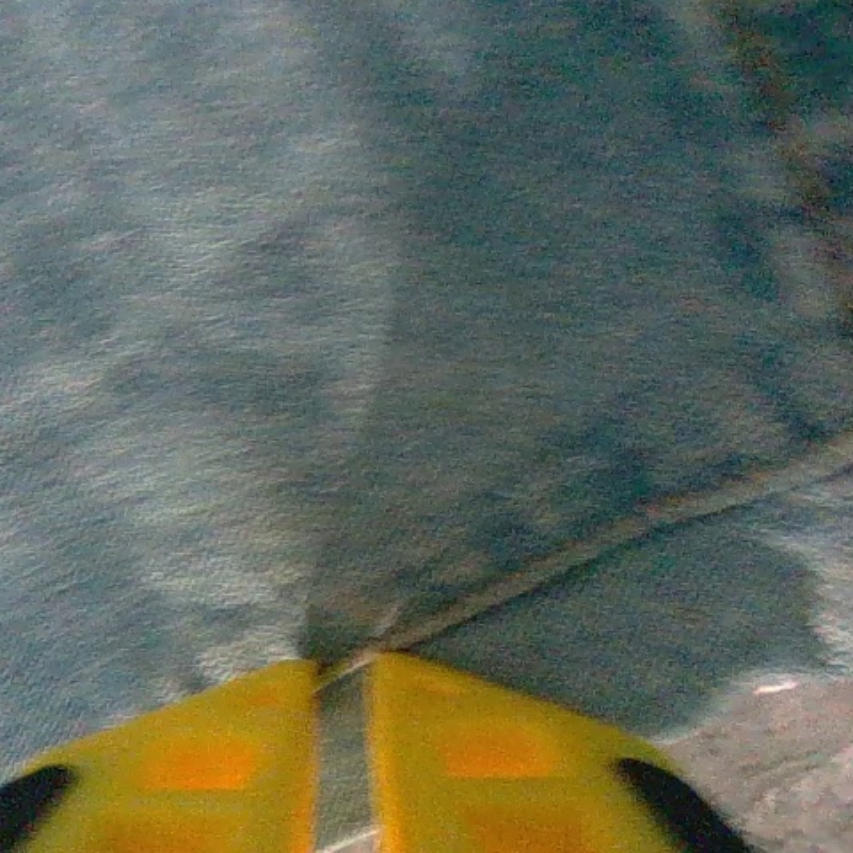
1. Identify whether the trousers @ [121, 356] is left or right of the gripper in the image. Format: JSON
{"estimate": "left"}
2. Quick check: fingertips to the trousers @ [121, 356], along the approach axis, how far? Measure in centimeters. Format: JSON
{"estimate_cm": 1.8}
